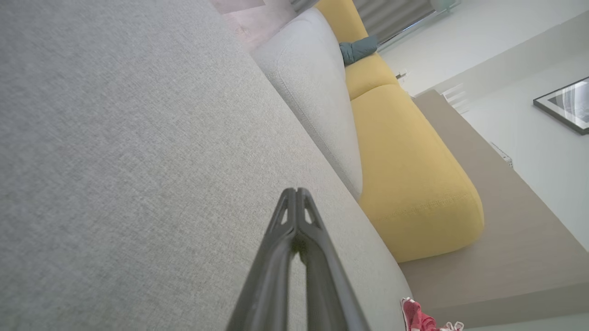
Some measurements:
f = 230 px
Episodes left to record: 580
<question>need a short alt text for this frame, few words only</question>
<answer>Gripper over a grey and yellow sofa</answer>
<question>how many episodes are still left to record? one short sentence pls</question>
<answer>There are 580 episodes left to record.</answer>
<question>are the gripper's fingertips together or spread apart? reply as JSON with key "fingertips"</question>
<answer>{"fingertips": "together"}</answer>
<question>The point at x=416, y=317 is how far from the surface at x=339, y=111? Measure in centimeters. Roughly is fine. Spell it out.</question>
<answer>sixty-seven centimetres</answer>
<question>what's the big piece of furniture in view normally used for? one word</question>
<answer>Sitting</answer>
<question>Need depth of the point at x=416, y=317 from the camera. Measure in centimeters. Roughly is fine. Spell it out.</question>
<answer>forty-seven centimetres</answer>
<question>Is distance camera to the surface at x=187, y=71 smaller than 40 centimetres? Answer yes or no.</question>
<answer>yes</answer>
<question>How far back from the lens is the surface at x=511, y=138? Measure in centimeters. Roughly is fine. Spell it out.</question>
<answer>one hundred thirty-six centimetres</answer>
